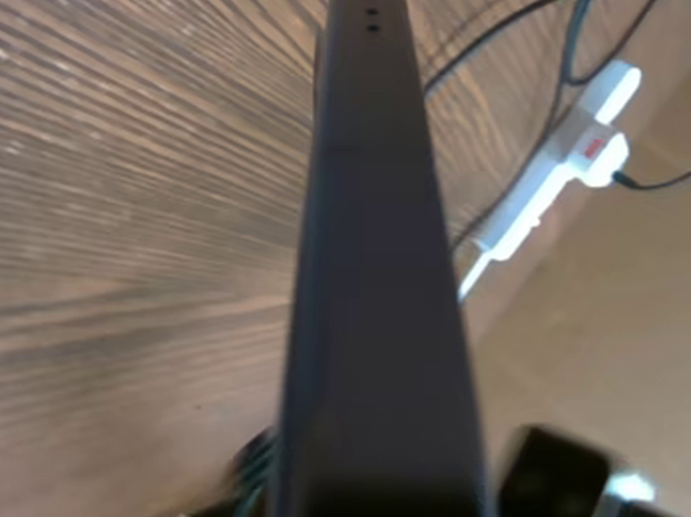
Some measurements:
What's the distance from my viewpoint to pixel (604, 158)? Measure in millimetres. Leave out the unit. 542
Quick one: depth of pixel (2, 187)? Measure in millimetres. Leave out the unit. 184
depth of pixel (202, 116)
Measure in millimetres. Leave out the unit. 225
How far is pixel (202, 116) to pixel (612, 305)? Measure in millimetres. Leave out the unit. 819
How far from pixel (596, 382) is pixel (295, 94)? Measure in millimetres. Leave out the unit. 793
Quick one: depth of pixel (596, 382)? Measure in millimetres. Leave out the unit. 913
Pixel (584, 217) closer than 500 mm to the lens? No
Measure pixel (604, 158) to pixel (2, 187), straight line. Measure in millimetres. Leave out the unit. 482
